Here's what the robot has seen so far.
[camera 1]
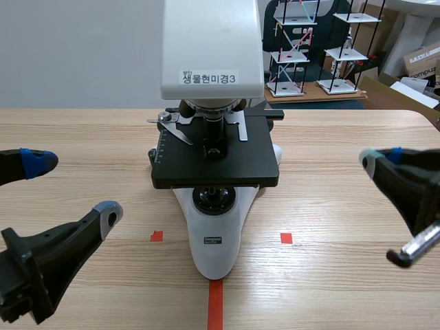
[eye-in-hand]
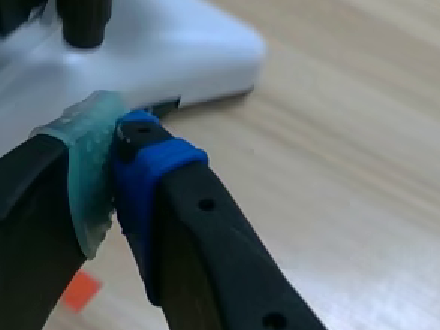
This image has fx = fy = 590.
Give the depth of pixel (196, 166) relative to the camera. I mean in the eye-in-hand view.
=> Approximately 10.5 cm.
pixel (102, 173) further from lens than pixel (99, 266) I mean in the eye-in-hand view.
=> nope
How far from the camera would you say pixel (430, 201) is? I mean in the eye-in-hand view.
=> I'd say 39.2 cm.
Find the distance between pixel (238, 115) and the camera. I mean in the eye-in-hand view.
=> That's 40.0 cm.
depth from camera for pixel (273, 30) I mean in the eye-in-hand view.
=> About 45.5 cm.
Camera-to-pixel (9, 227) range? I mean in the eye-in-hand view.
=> Depth: 8.7 cm.
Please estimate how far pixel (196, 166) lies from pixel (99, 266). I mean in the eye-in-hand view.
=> ~23.1 cm
